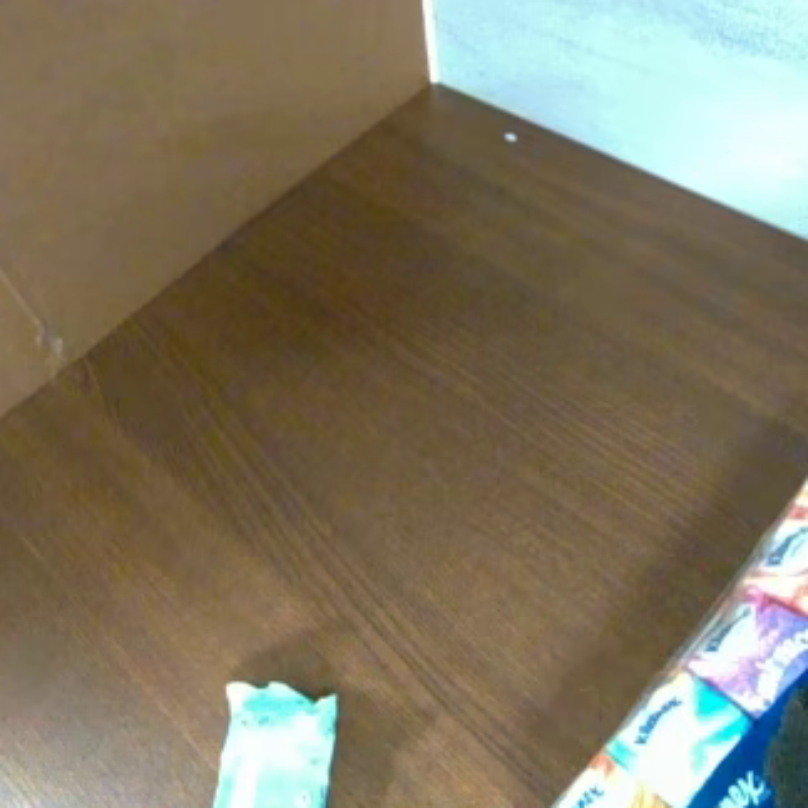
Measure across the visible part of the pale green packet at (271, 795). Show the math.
True span ~ 5.4 cm
Endpoints: (216, 786), (324, 804)
Span in the image = sqrt((324 - 216)**2 + (804 - 786)**2) = 109 px
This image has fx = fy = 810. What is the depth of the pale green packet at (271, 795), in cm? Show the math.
Depth = focal length * true span / span in the image = 810 * 5.4 / 109 = 40.1 cm
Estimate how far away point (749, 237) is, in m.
0.58
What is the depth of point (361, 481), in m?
0.52
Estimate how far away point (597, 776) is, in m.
0.35
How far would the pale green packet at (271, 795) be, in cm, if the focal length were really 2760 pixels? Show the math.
Depth = focal length * true span / span in the image = 2760 * 5.4 / 109 = 136.7 cm
